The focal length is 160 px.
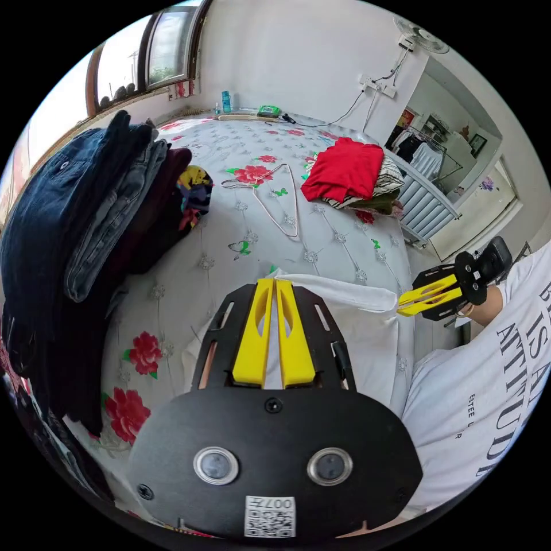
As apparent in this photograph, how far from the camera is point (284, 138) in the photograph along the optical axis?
2.654 ft

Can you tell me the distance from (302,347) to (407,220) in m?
2.49

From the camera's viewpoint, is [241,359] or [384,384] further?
[384,384]

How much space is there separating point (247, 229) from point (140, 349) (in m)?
0.39

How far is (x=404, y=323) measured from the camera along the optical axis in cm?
35.9

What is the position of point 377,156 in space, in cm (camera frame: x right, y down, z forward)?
(35.0, -42.6, 39.3)

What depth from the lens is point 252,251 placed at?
1.263ft

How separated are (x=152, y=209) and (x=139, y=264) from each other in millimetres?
130

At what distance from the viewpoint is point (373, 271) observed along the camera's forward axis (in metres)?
0.42

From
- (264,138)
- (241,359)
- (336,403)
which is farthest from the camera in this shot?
(264,138)

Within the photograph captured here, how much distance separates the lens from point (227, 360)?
6.6 cm

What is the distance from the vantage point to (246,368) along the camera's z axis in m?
0.06

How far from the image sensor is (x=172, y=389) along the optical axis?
0.23 meters

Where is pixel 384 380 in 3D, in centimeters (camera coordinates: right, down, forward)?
(25.2, 23.5, 28.1)

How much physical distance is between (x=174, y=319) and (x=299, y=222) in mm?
407

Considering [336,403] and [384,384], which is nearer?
[336,403]

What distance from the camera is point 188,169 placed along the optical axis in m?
0.29

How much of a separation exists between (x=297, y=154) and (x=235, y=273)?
76.1 centimetres

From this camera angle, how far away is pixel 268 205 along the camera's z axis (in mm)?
467

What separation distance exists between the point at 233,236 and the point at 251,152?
55.5 cm

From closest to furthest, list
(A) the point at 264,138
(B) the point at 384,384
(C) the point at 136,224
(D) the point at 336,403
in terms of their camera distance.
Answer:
(D) the point at 336,403 → (C) the point at 136,224 → (B) the point at 384,384 → (A) the point at 264,138

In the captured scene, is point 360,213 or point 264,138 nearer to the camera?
point 360,213

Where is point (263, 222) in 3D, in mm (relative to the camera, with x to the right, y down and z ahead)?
(-36, -159, 431)
